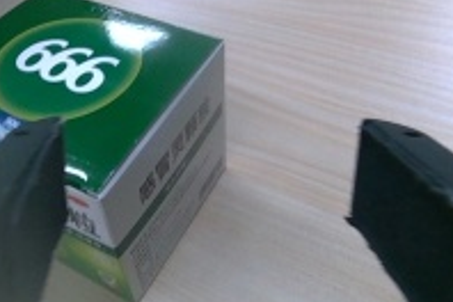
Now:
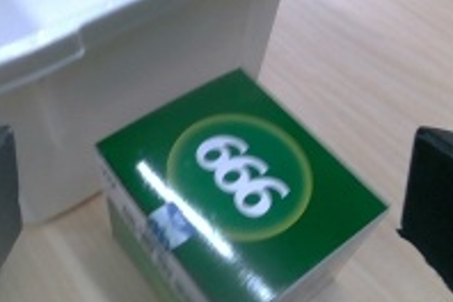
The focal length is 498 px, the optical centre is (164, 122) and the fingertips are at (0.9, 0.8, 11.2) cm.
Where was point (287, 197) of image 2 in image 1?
[119, 65]
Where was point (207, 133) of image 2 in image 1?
[22, 45]
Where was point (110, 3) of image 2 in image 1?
out of view
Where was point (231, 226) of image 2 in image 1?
[67, 107]
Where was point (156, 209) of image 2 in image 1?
out of view
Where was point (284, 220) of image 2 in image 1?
[122, 83]
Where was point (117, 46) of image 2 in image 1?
out of view
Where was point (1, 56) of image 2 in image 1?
out of view
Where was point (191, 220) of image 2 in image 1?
[23, 117]
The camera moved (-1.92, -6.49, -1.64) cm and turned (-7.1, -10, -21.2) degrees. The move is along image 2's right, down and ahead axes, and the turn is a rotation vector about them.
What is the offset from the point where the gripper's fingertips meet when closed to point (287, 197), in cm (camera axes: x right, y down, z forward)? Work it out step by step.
In image 1: (119, 65)
Lens distortion: small
Without the rotation = (119, 65) rotated by (7.1, 10, 21.2) degrees = (240, 6)
Disparity in y = 6 - 197 = -191 px
Pixels from centre = 6 - 122 = -116 px
Depth = (focal length * move down - pixels from centre * move ahead) / disparity = (498 * (-6.49) - (-116) * (-1.64)) / (-191) = (-3232.02 - 190.24) / (-191) = -3422.26 / (-191) = 17.9 cm
Right of the camera = (x - centre x) * depth / focal length = (287 - 164) * 17.9 / 498 = 4.4 cm
Down from the camera = (y - centre y) * depth / focal length = (197 - 122) * 17.9 / 498 = 2.7 cm
Offset = (right, down, depth) - fingertips = (4.4, 2.7, 17.9) - (0.9, 0.8, 11.2) = (3.5, 1.9, 6.7) cm
Is that point where the fingertips would close? no
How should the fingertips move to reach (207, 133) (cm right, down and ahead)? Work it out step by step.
In image 1: (22, 45)
Lens distortion: small
Without the rotation = (22, 45) rotated by (7.1, 10, 21.2) degrees = (156, -46)
Disparity in y = -46 - 133 = -179 px
Pixels from centre = -46 - 122 = -168 px
Depth = (focal length * move down - pixels from centre * move ahead) / disparity = (498 * (-6.49) - (-168) * (-1.64)) / (-179) = (-3232.02 - 275.52) / (-179) = -3507.54 / (-179) = 19.6 cm
Right of the camera = (x - centre x) * depth / focal length = (207 - 164) * 19.6 / 498 = 1.7 cm
Down from the camera = (y - centre y) * depth / focal length = (133 - 122) * 19.6 / 498 = 0.4 cm
Offset = (right, down, depth) - fingertips = (1.7, 0.4, 19.6) - (0.9, 0.8, 11.2) = (0.8, -0.4, 8.4) cm
Is that point where the fingertips would close? no
